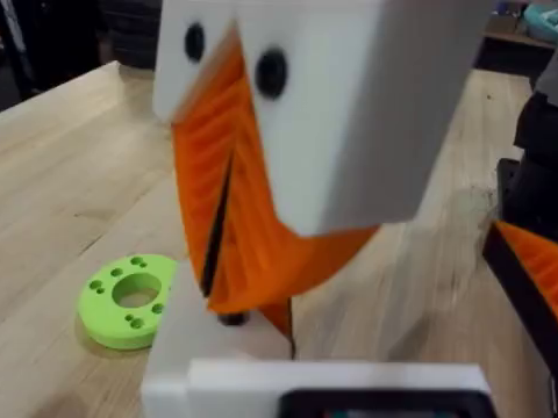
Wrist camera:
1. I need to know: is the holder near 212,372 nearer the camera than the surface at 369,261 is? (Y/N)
Y
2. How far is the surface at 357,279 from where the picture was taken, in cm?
Close to 39.1 cm.
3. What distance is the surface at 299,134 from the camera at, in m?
Roughly 0.094 m.
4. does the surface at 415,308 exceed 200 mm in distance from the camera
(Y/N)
Y
